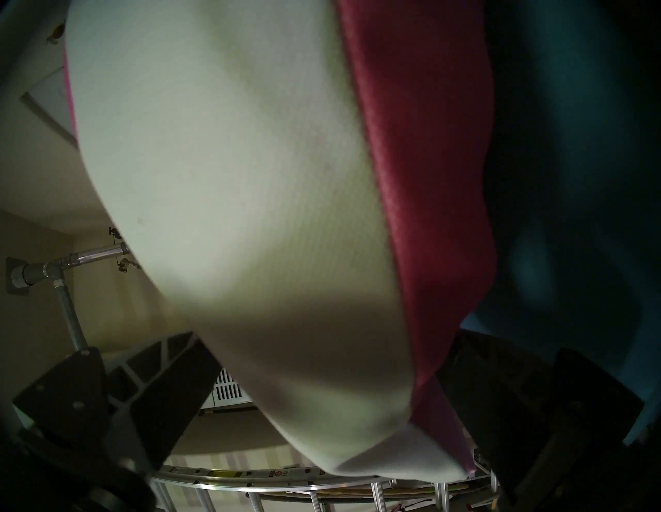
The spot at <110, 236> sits 2087 mm from the camera.
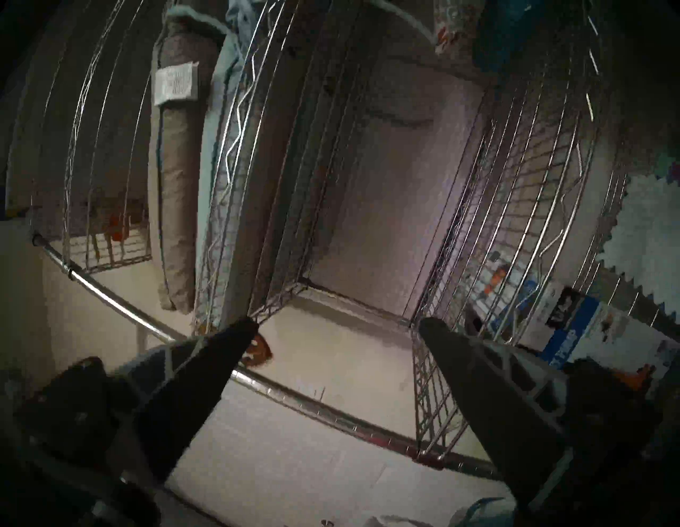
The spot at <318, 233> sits 758 mm from the camera.
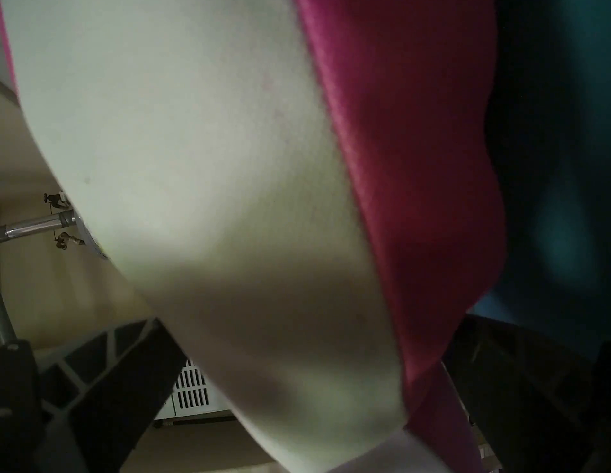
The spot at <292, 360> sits 58 mm from the camera.
